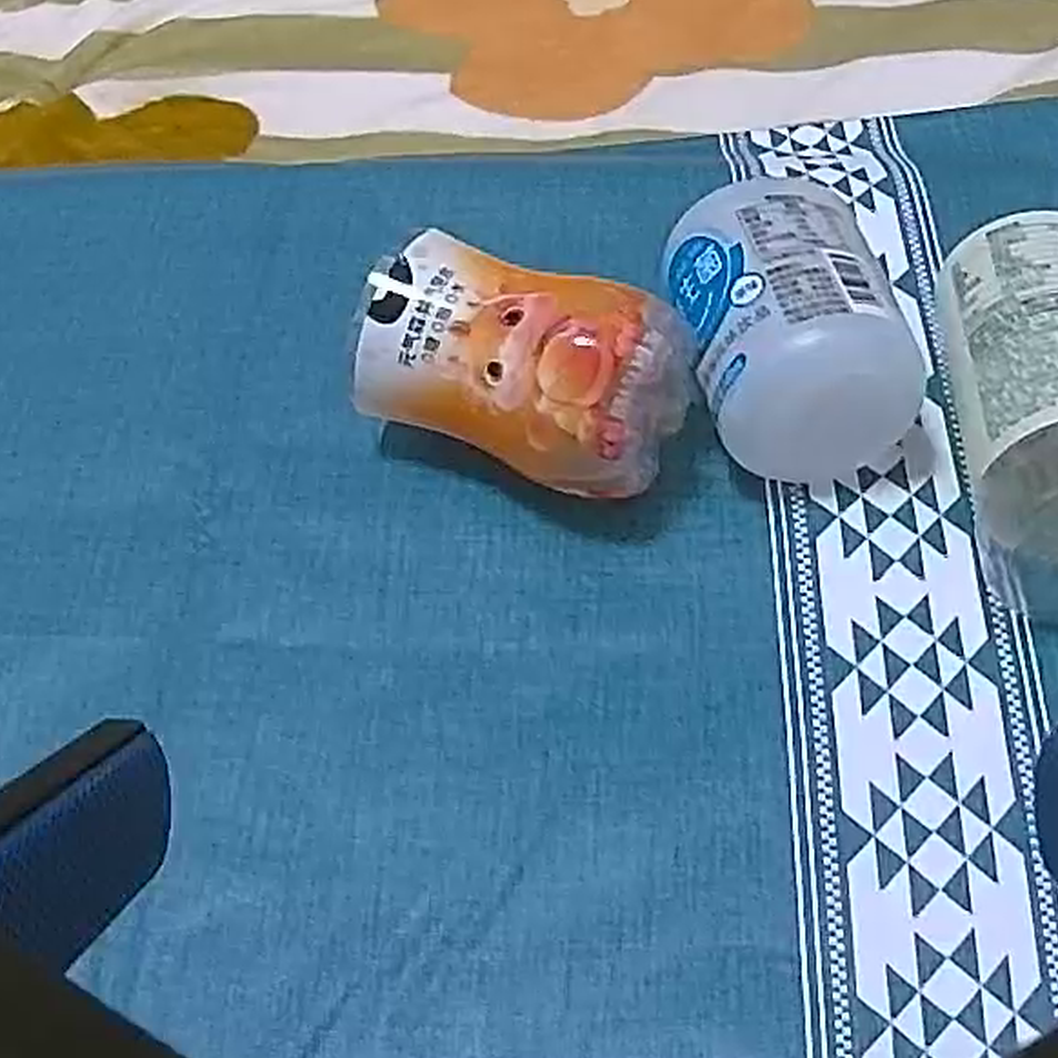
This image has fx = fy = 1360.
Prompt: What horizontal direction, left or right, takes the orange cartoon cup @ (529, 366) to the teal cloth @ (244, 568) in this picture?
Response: left

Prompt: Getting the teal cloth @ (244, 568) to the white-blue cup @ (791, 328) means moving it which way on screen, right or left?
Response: right

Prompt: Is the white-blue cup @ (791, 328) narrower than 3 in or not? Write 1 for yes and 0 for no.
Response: 1

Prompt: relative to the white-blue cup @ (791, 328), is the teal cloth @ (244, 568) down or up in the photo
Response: down

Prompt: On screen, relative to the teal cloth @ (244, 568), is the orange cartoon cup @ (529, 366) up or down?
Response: up

